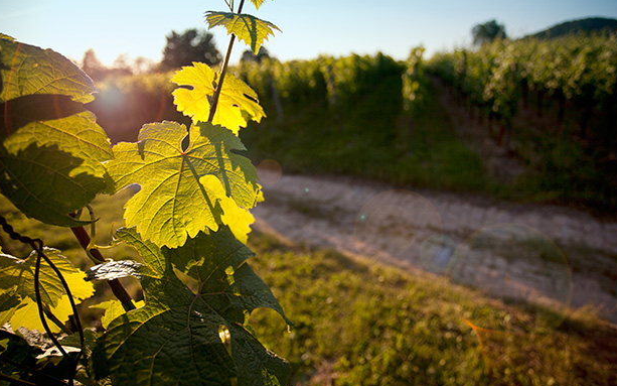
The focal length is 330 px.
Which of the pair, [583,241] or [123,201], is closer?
[583,241]

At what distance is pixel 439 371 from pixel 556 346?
1563 millimetres

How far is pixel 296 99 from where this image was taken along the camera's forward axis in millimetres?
17946

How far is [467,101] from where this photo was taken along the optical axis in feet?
46.4

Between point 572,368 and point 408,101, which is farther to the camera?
point 408,101

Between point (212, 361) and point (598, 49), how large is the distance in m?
17.9

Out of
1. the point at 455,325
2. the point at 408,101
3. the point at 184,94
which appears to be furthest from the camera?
the point at 408,101

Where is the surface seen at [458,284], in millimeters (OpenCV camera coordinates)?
(2708, 1650, 5918)

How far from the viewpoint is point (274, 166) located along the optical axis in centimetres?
1307

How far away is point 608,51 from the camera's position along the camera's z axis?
11.1 m

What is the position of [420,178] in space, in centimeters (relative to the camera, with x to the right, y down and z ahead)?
(340, -43, 995)

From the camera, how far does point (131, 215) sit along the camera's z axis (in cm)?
67

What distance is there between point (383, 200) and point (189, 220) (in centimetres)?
926

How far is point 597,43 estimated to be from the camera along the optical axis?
15112mm

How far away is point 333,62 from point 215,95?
56.9 feet

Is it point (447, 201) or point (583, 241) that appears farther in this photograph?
point (447, 201)

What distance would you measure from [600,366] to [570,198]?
6.26 meters

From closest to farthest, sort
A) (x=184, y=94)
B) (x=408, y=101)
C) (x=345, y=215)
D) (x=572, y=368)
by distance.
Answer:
(x=184, y=94) → (x=572, y=368) → (x=345, y=215) → (x=408, y=101)

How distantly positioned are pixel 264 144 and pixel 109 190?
14.1 meters

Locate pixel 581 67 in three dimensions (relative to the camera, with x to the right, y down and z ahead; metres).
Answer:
(8.68, -4.00, 10.37)

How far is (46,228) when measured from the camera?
7684mm

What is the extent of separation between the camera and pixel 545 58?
504 inches

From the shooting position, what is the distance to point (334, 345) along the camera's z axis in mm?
4010
